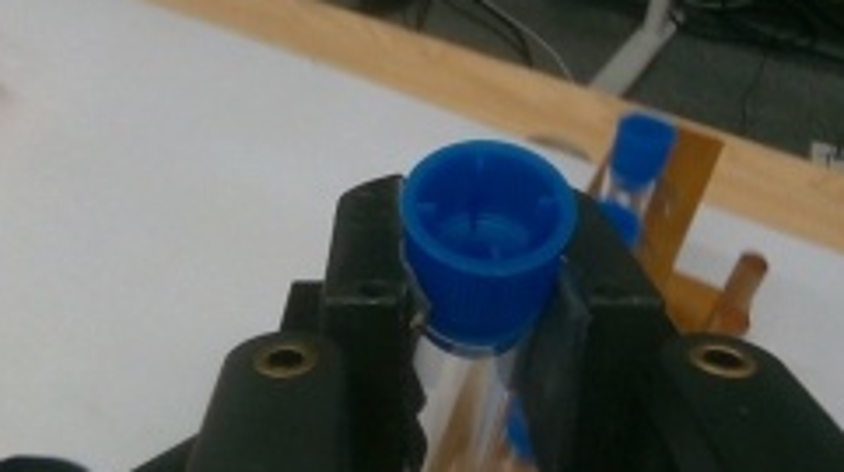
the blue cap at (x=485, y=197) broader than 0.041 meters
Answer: no
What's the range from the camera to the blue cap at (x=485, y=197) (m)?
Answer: 0.087 meters
